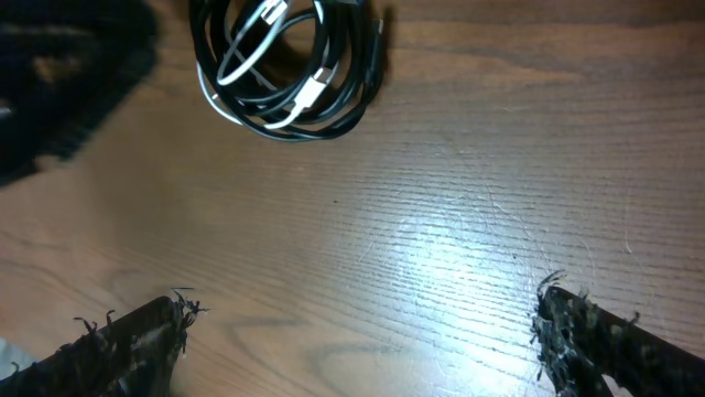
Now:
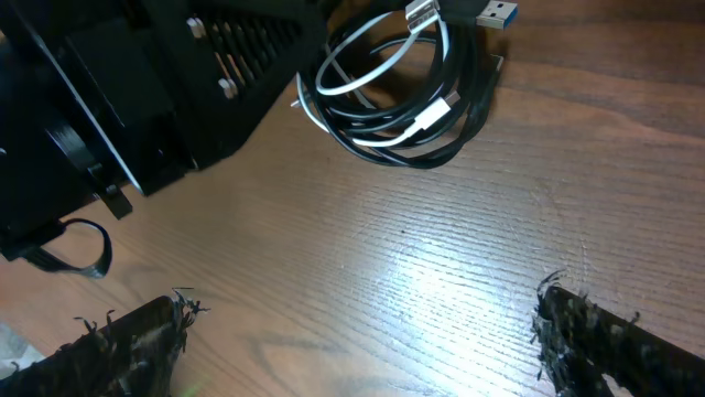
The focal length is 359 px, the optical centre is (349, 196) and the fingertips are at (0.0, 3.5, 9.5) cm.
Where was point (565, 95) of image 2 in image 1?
[451, 48]
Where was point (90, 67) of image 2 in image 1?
out of view
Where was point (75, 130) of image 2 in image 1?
out of view
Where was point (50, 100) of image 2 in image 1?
out of view
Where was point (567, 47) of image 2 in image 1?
[445, 2]
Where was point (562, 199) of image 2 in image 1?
[465, 148]
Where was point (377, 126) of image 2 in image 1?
[277, 103]
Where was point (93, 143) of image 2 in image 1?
out of view
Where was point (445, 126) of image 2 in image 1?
[342, 95]
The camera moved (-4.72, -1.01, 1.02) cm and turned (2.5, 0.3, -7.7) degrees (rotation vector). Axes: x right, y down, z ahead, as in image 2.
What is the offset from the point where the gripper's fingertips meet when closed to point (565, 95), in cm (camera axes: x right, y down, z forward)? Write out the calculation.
In image 1: (451, 48)
Lens distortion: small
With the camera's turn undone = (451, 48) rotated by (-2.5, -0.3, 7.7) degrees = (465, 81)
Shift in x = 465 - 565 = -100 px
Pixels from centre = 465 - 349 = 116 px
Depth = (focal length * move right - pixels from centre * move ahead) / shift = (359 * (-4.72) - 116 * 1.02) / (-100) = (-1694.48 - 118.32) / (-100) = -1812.8 / (-100) = 18.1 cm
Right of the camera ≈ 11.0 cm
Down from the camera ≈ -5.2 cm
Offset = (right, down, depth) - fingertips = (11.0, -5.2, 18.1) - (0.0, 3.5, 9.5) = (11.0, -8.7, 8.6) cm
Would the fingertips close on that exact spot? no
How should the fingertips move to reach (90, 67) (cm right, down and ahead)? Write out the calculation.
In image 1: out of view, so can't triangulate
Estimated depth ≈ 9.0 cm
Right of the camera = (x - centre x) * depth / focal length = (90 - 349) * 9.0 / 359 = -6.5 cm
Down from the camera = (y - centre y) * depth / focal length = (67 - 196) * 9.0 / 359 = -3.2 cm
Offset = (right, down, depth) - fingertips = (-6.5, -3.2, 9.0) - (0.0, 3.5, 9.5) = (-6.5, -6.7, -0.5) cm
Would the fingertips close on that exact spot? no
